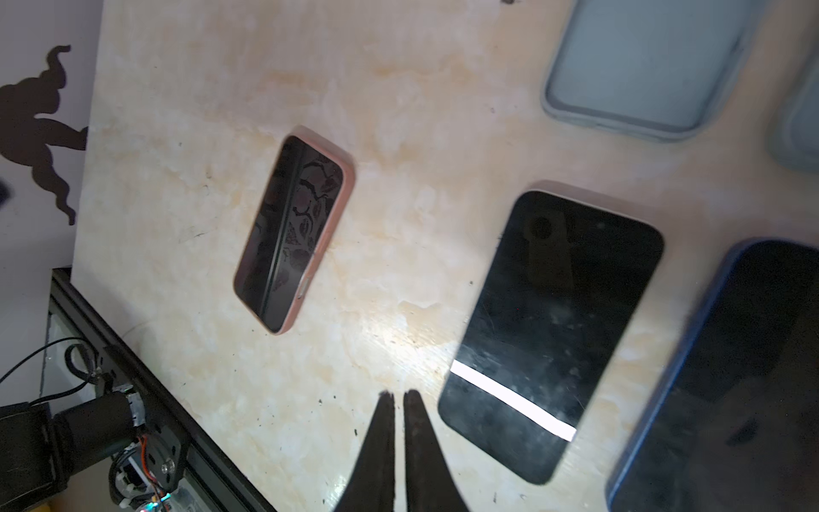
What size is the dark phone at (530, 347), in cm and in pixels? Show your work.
Actual span ≈ 14.4 cm
Endpoints: (481, 448), (598, 209)
Span in the image = √((598 − 481)² + (448 − 209)²) = 266 px
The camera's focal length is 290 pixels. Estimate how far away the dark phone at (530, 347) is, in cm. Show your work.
Distance from the camera = focal length × actual span / span in the image = 290 × 14.4 / 266 = 15.7 cm
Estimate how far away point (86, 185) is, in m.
0.418
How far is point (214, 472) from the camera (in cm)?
29.7
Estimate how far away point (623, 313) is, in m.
0.141
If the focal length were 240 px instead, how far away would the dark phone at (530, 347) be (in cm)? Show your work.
Distance from the camera = focal length × actual span / span in the image = 240 × 14.4 / 266 = 13.0 cm
